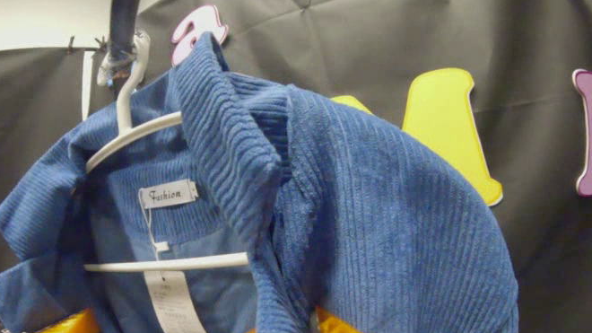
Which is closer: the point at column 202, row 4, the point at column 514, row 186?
point at column 514, row 186

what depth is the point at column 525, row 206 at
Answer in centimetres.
40.4

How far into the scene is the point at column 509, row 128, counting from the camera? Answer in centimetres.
42.6

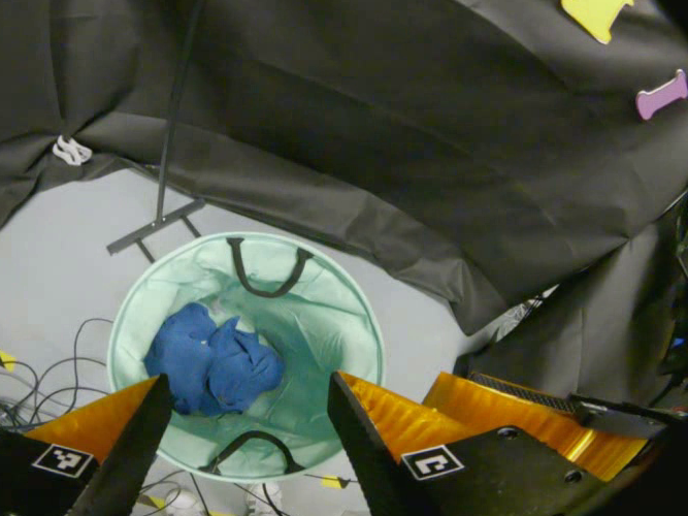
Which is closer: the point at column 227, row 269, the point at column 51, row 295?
point at column 227, row 269

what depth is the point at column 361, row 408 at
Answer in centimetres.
12.3

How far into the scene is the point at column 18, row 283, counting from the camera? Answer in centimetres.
48.9

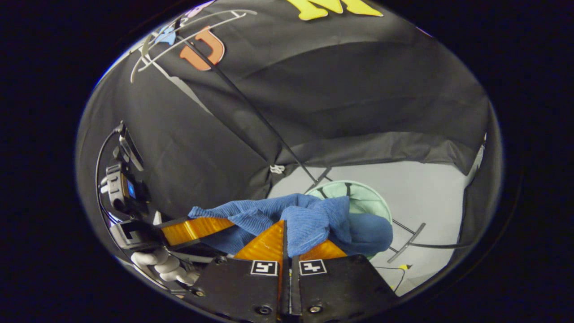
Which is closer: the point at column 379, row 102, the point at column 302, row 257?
point at column 302, row 257

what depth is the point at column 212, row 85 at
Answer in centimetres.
48.2

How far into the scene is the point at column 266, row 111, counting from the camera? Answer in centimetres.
62.1

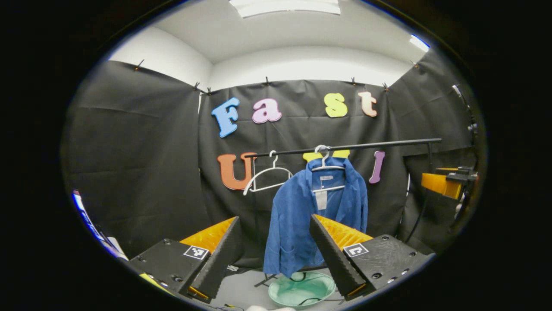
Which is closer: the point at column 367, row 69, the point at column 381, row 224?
point at column 381, row 224

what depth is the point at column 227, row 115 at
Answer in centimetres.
95.3

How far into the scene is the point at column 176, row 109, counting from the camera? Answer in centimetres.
73.1

